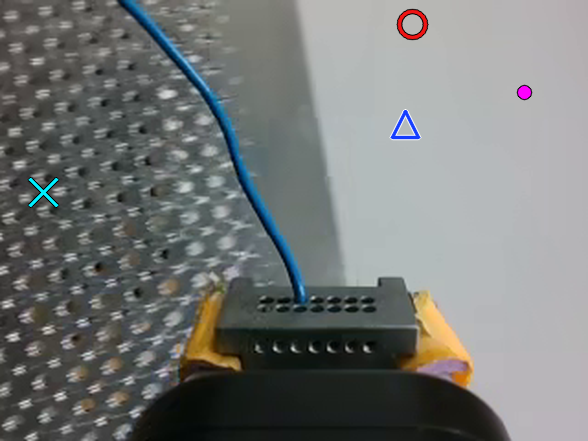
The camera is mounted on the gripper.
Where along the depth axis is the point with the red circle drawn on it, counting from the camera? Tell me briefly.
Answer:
0.375 m from the camera.
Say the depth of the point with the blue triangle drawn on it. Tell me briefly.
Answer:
Its depth is about 0.370 m.
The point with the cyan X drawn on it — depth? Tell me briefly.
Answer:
It's 0.338 m away.
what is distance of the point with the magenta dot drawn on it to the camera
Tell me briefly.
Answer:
Looks like 0.382 m.
